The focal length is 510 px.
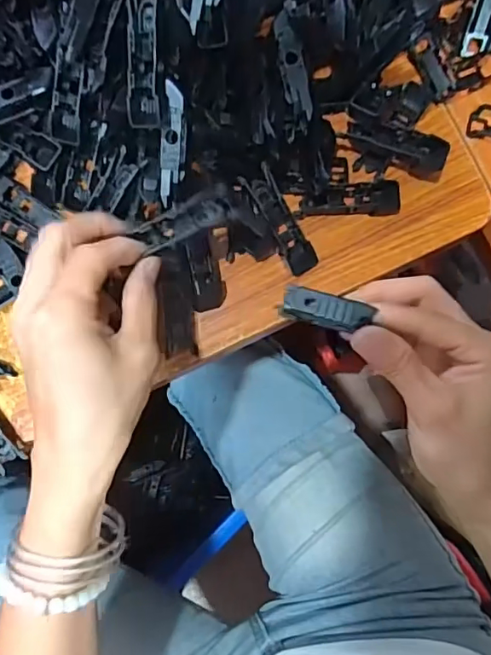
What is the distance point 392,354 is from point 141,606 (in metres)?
0.348

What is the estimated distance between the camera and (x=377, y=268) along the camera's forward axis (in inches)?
13.41

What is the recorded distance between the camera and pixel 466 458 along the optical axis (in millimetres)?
240

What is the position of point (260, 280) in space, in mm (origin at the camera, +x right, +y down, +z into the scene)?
(10, -28, 339)

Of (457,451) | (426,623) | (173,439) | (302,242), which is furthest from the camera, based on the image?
(173,439)

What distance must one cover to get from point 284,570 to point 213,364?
7.71 inches

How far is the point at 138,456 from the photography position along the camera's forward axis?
72.9 centimetres

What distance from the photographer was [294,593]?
0.417 m

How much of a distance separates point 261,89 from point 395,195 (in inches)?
4.21

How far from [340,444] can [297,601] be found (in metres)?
0.139

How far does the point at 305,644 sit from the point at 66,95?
0.412m

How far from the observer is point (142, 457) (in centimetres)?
73.0

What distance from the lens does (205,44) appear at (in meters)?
0.303

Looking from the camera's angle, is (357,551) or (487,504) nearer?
(487,504)

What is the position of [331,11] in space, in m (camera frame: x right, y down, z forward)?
(0.050, -0.180, 0.318)

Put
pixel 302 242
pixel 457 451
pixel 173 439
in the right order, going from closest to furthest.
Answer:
pixel 457 451 < pixel 302 242 < pixel 173 439

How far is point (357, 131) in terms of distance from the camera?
1.117 feet

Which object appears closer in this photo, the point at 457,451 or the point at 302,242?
the point at 457,451

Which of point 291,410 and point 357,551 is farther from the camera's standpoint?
point 291,410

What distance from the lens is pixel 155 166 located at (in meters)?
0.314

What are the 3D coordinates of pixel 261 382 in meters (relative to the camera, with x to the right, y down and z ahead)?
(0.015, 0.055, 0.471)

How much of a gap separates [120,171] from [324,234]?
5.24 inches

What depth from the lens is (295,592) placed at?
0.416m
